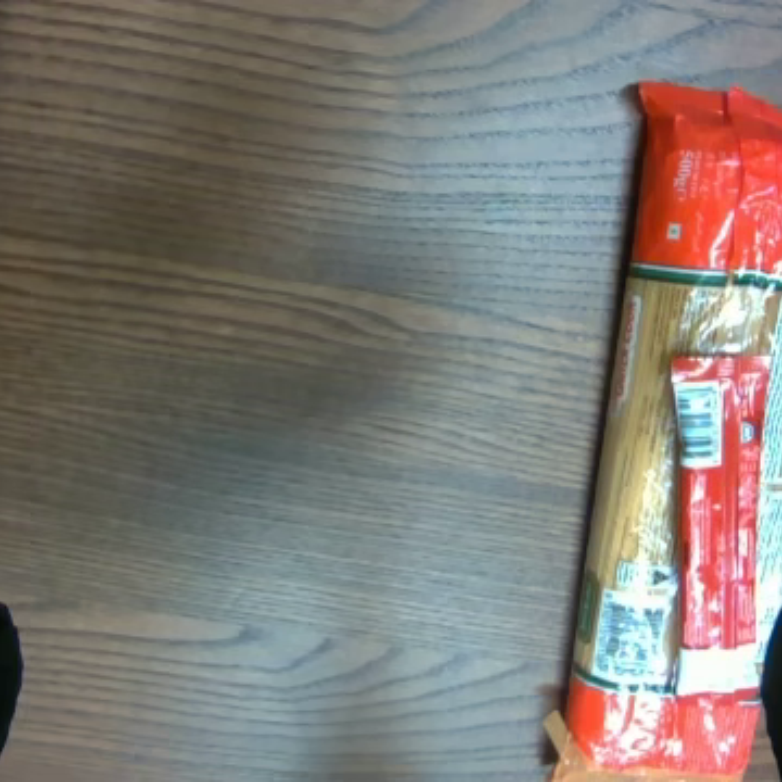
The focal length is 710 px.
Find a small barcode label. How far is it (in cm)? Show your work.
Pixel: (698, 394)
Endpoints: (697, 383), (702, 468)
Span in the image = √((702 − 697)² + (468 − 383)²) = 85 px
Real span ≈ 3.2 cm
Distance = focal length × real span / span in the image = 710 × 3.2 / 85 = 26.7 cm
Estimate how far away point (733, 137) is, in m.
0.245
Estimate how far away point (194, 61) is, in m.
0.263
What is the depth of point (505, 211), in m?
0.279
